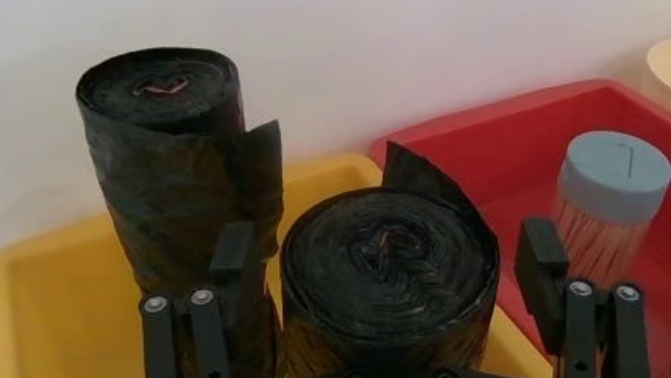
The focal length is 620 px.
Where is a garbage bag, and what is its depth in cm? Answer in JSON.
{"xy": [389, 288], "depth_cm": 12.3}
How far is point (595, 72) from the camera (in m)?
0.42
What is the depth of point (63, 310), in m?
0.28
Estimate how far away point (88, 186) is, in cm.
27.9
